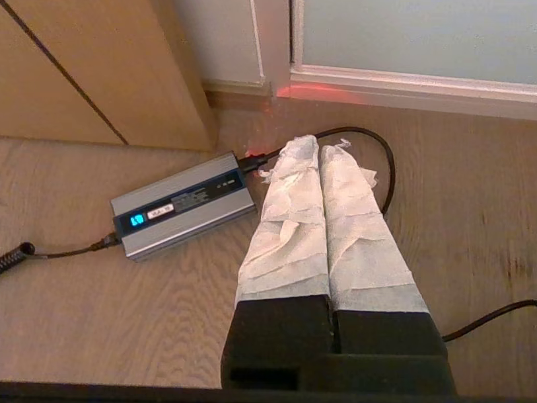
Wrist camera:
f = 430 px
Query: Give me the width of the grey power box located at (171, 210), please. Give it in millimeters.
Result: To fit around the grey power box located at (171, 210), the fingers should spread 106 millimeters.
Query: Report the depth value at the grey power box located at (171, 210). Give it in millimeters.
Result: The distance from the camera to the grey power box located at (171, 210) is 703 millimeters.
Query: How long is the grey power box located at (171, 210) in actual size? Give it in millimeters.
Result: The length of the grey power box located at (171, 210) is about 223 millimeters.
